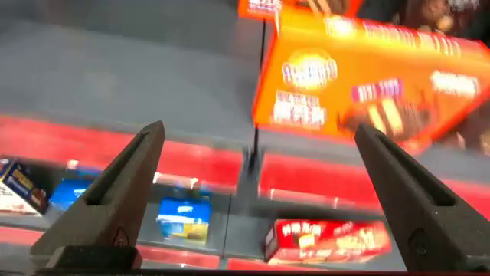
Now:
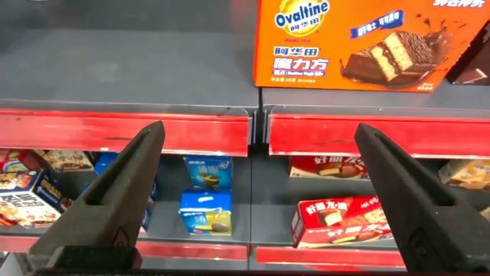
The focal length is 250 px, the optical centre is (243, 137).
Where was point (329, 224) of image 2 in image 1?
[302, 245]
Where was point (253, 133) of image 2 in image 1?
[245, 170]
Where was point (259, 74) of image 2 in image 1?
[259, 112]
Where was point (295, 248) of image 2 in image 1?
[266, 262]
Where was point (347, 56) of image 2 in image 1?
[344, 110]
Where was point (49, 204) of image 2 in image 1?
[19, 195]
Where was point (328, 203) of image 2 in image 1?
[304, 224]
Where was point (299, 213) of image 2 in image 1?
[275, 231]
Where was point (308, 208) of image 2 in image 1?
[283, 228]
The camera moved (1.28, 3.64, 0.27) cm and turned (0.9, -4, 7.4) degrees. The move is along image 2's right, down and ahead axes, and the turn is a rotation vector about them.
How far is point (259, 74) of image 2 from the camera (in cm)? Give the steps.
In image 1: (259, 112)
Lens distortion: small
Without the rotation = (259, 112) rotated by (-0.9, 4, -7.4) degrees = (273, 113)
Disparity in y = 113 - 74 = 39 px
Pixels from centre = 113 - 137 = -24 px
Depth = (focal length * move down - pixels from centre * move ahead) / disparity = (250 * 3.64 - (-24) * 0.27) / 39 = (910 - (-6.48)) / 39 = 916.48 / 39 = 23.5 cm
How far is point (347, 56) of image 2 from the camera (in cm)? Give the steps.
In image 1: (344, 110)
Lens distortion: small
Without the rotation = (344, 110) rotated by (-0.9, 4, -7.4) degrees = (360, 99)
Disparity in y = 99 - 56 = 43 px
Pixels from centre = 99 - 137 = -38 px
Depth = (focal length * move down - pixels from centre * move ahead) / disparity = (250 * 3.64 - (-38) * 0.27) / 43 = (910 - (-10.26)) / 43 = 920.26 / 43 = 21.4 cm
